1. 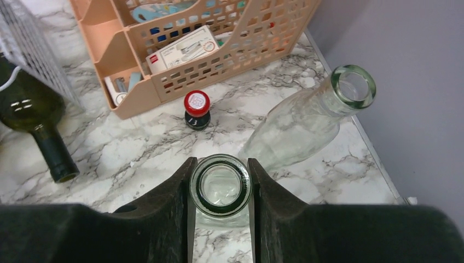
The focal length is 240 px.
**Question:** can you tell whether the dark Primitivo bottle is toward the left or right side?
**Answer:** left

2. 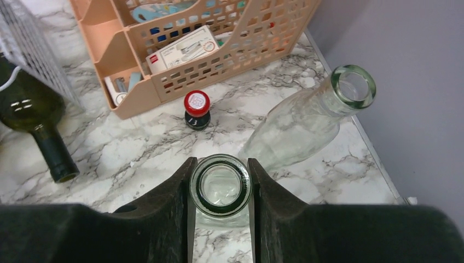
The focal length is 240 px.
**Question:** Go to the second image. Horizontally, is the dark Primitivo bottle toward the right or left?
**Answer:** left

